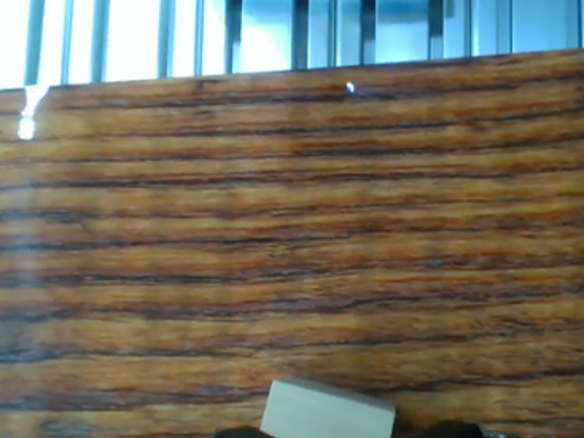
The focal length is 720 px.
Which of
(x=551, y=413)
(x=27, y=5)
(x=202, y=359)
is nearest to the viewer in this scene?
(x=551, y=413)

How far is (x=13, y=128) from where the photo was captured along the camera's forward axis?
1.453 ft

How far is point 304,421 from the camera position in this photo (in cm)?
33.6

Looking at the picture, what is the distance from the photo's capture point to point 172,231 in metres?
0.42

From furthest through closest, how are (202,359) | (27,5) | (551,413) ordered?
(27,5) > (202,359) > (551,413)

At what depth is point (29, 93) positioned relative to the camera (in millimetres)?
445

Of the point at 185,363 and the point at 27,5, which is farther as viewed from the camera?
the point at 27,5

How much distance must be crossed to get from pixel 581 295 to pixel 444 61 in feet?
0.51

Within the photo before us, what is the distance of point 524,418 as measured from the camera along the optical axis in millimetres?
376

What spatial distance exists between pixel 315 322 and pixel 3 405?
0.589ft

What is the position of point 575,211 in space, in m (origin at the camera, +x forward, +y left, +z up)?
(0.389, -0.158, 0.005)

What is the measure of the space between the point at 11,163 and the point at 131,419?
165 millimetres

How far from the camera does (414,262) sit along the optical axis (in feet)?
1.30

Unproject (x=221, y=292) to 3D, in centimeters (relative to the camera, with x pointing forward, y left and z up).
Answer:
(41.0, 3.9, -4.1)

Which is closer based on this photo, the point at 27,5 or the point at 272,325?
the point at 272,325

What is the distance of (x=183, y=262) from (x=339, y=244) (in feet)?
0.29

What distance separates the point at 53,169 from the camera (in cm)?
43.5

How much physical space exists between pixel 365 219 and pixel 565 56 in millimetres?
149

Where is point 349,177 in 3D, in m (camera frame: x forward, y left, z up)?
(0.411, -0.033, 0.024)

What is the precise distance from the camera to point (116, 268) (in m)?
0.42

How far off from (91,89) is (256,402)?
207 millimetres

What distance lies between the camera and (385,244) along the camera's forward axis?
15.80 inches
